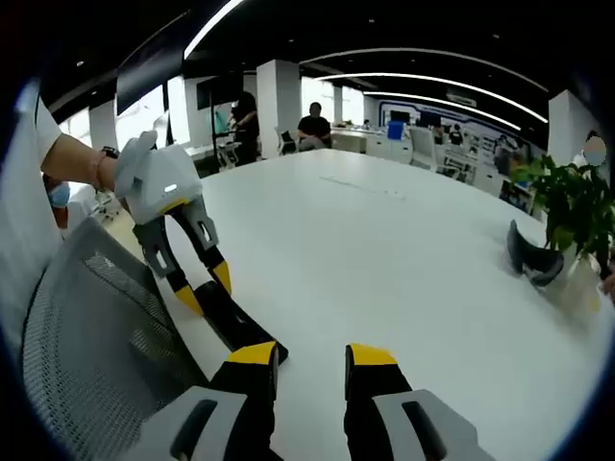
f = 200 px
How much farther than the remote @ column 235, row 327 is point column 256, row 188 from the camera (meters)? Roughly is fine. Approximately 0.39 m
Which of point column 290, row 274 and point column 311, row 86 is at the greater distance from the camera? Point column 311, row 86
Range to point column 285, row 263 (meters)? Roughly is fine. Approximately 0.30 m
